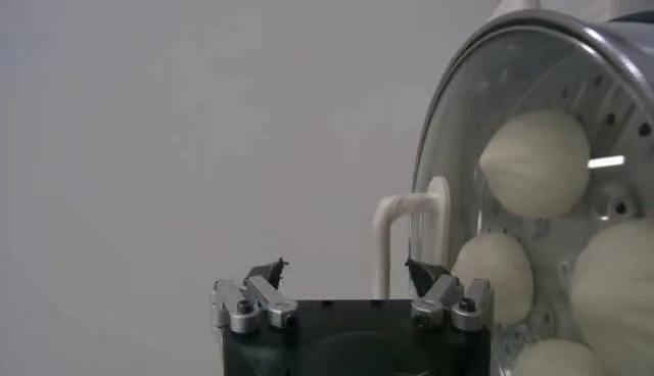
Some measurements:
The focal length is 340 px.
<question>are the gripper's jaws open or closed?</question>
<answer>they're open, with a gap between them.</answer>
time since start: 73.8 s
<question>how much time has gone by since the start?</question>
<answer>73.8 seconds have gone by since the start.</answer>
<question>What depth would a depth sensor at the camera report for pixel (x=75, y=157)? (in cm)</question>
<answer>54.0 cm</answer>
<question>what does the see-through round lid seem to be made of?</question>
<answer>it looks like glass with a shiny metal rim.</answer>
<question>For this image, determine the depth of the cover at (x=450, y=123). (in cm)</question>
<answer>27.5 cm</answer>
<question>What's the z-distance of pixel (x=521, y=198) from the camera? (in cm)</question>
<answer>22.9 cm</answer>
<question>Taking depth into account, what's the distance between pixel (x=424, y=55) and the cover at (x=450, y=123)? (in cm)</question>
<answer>35.4 cm</answer>
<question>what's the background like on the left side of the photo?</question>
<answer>it's a plain, pale grey surface with nothing on it.</answer>
